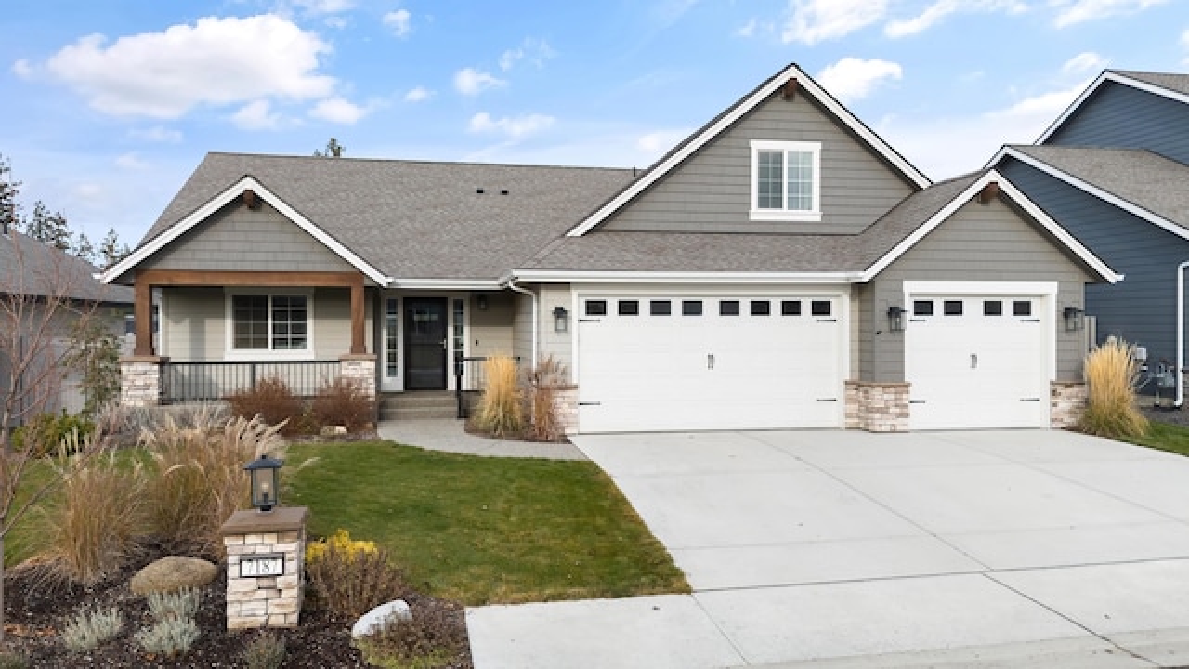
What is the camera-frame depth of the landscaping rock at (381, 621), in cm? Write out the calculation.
Edge pixels: (350, 633), (410, 608)
True span across the line of sight ≈ 41.5 cm
Apparent span = sqrt((410 - 350)^2 + (633 - 608)^2) = 65 px
Focal length ≈ 790 px
Depth = focal length * true span / apparent span = 790 * 41.5 / 65 = 504.4 cm
